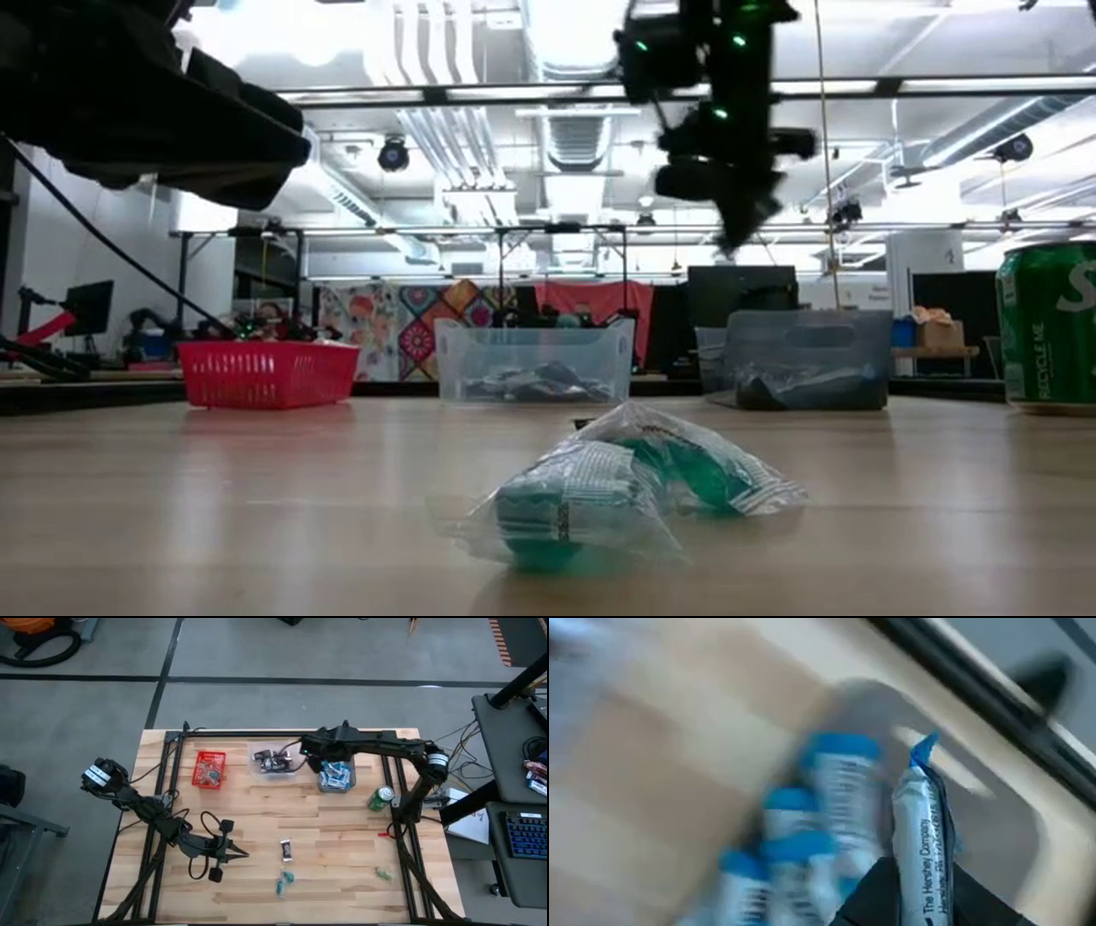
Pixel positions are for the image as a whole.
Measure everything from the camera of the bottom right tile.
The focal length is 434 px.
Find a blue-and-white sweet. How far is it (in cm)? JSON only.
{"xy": [918, 862], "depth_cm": 8.4}
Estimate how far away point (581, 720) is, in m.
0.216
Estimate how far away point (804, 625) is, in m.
0.268
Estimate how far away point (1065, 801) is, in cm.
34.9
